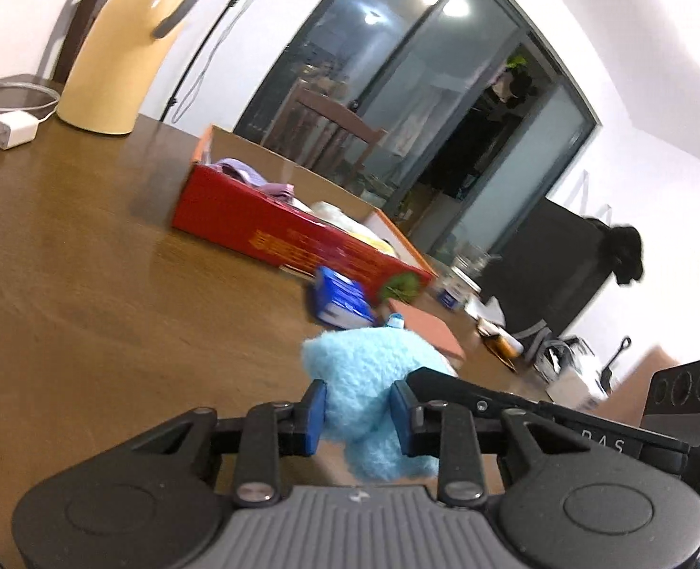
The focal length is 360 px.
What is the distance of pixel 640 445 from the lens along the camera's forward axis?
0.09 meters

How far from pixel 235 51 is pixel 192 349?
189.1cm

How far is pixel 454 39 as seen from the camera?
1846mm

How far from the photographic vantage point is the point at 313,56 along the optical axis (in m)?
1.76

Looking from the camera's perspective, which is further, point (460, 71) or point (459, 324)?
point (460, 71)

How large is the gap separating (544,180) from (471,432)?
3.15m

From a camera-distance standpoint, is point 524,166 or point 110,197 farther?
point 524,166

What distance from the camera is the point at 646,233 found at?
2063mm

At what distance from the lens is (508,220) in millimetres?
2775

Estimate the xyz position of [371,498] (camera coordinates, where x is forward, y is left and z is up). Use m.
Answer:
(0.056, -0.004, -0.038)

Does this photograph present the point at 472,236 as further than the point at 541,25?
Yes

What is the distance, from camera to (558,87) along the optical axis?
211.3 centimetres

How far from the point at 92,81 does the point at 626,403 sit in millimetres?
902

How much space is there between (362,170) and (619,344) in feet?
7.38

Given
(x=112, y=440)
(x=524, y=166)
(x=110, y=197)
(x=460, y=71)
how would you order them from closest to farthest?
(x=112, y=440), (x=110, y=197), (x=460, y=71), (x=524, y=166)

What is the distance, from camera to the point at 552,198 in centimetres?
264.0

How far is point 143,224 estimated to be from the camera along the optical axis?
29.3 centimetres

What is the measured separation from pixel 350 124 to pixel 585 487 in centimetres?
138.8

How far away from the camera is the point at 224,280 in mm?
304

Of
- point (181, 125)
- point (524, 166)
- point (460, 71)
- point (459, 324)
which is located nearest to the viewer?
point (459, 324)

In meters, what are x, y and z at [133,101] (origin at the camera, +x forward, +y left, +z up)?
(0.392, 0.312, 0.265)

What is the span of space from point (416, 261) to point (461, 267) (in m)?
0.41

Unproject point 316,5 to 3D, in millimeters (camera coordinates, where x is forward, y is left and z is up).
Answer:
(1490, 195, 1520)
